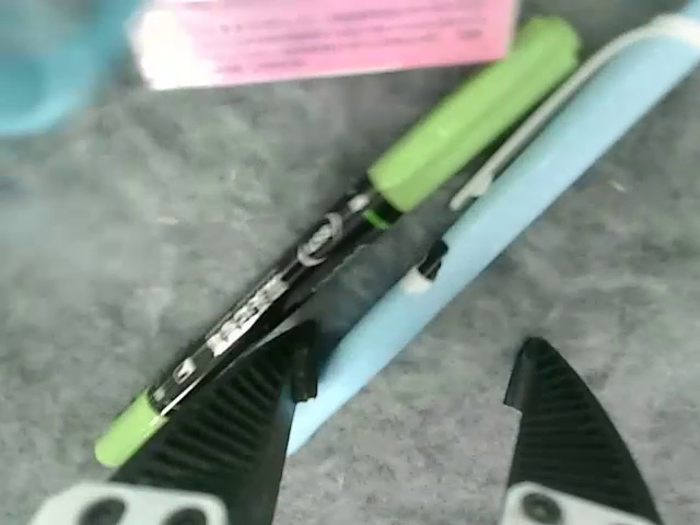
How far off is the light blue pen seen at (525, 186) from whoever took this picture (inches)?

4.0 in

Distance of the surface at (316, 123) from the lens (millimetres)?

102 mm

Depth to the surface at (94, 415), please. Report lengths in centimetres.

13.7 cm

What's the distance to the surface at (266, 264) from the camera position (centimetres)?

11.5 cm

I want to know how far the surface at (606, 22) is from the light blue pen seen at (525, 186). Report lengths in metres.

0.032 m

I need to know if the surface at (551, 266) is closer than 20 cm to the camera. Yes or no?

yes

